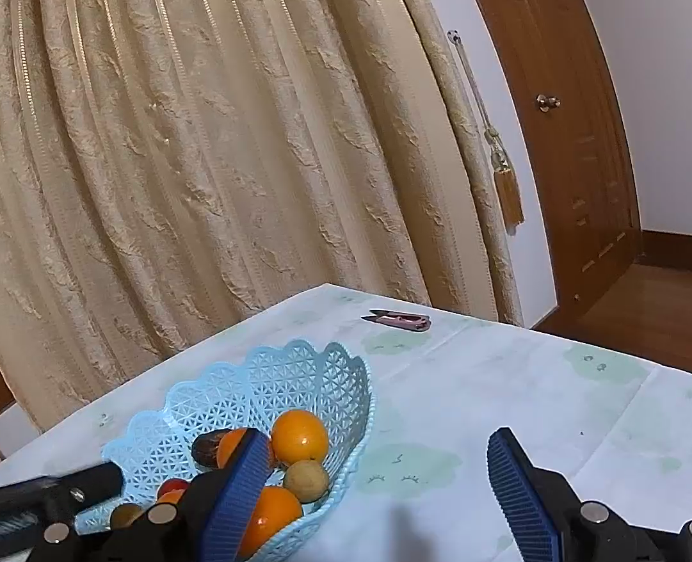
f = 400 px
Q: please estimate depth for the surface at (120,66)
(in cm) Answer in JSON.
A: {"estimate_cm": 62}
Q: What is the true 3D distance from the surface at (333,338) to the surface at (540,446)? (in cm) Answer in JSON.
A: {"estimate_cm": 27}
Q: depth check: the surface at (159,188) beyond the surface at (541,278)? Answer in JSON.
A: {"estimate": false}
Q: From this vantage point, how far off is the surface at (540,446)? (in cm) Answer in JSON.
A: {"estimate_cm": 18}
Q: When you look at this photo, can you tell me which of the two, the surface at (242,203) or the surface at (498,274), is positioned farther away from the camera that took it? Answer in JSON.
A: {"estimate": "surface at (498,274)"}
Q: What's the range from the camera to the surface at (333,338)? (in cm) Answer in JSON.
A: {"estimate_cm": 42}
